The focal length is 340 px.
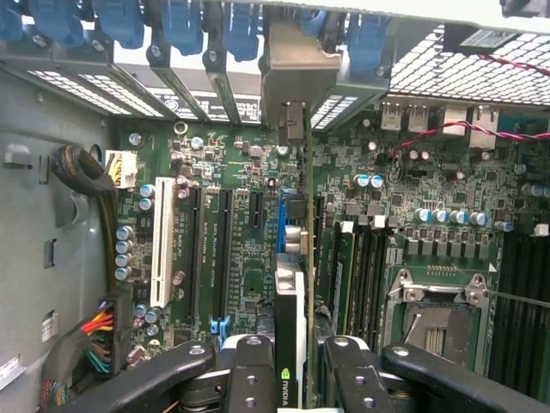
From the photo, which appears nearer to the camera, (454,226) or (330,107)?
(330,107)

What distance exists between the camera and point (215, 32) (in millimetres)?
117

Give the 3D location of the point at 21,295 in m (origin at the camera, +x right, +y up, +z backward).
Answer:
(-0.117, -0.039, -0.155)

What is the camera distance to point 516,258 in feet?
0.795

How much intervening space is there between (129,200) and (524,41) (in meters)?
0.226

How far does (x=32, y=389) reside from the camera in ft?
0.539

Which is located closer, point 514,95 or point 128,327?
point 514,95

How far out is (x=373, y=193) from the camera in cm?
23.7

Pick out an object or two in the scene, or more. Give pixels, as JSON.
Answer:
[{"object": "thin gpu", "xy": [291, 293]}]

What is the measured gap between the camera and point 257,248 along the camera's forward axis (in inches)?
9.33

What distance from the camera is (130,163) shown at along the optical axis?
217mm

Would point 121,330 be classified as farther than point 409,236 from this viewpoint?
No

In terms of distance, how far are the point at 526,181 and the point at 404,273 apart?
4.34 inches

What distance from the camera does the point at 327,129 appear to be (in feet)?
0.721

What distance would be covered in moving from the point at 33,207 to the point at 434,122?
9.30 inches

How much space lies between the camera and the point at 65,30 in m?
0.110

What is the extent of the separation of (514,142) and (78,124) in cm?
28.6

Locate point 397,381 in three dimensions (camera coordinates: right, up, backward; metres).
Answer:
(0.035, -0.049, -0.095)
